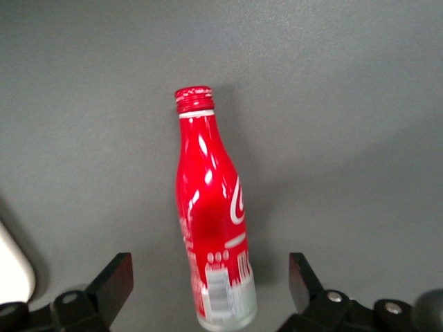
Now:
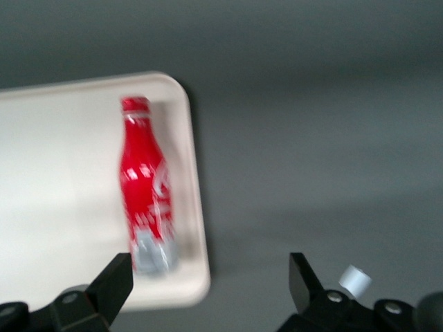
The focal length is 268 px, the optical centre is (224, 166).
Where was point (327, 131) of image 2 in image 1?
[79, 30]
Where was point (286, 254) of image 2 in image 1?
[108, 218]
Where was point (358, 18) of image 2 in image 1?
out of view
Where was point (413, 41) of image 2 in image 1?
out of view
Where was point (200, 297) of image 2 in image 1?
hidden
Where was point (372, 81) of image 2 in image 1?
out of view
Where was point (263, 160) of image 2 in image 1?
[18, 106]
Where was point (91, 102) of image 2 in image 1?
out of view
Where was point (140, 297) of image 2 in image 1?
out of view
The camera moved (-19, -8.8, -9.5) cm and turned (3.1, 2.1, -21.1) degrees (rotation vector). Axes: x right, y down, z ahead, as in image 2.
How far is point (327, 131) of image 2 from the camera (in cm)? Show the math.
Match in image 1: (79, 30)
Lens distortion: small
Corrected for the turn = (79, 30) rotated by (-3.1, -2.1, 21.1) degrees = (127, 2)
Parallax in x = 127 - 327 = -200 px
Pixels from centre = 127 - 224 = -97 px
Depth = (focal length * move right - pixels from centre * move ahead) / parallax = (268 * (-19) - (-97) * (-9.5)) / (-200) = (-5092 - 921.5) / (-200) = -6013.5 / (-200) = 30.1 cm
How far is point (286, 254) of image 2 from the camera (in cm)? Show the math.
Match in image 1: (108, 218)
Lens distortion: small
Corrected for the turn = (108, 218) rotated by (-3.1, -2.1, 21.1) degrees = (81, 185)
Parallax in x = 81 - 286 = -205 px
Pixels from centre = 81 - 224 = -143 px
Depth = (focal length * move right - pixels from centre * move ahead) / parallax = (268 * (-19) - (-143) * (-9.5)) / (-205) = (-5092 - 1358.5) / (-205) = -6450.5 / (-205) = 31.5 cm
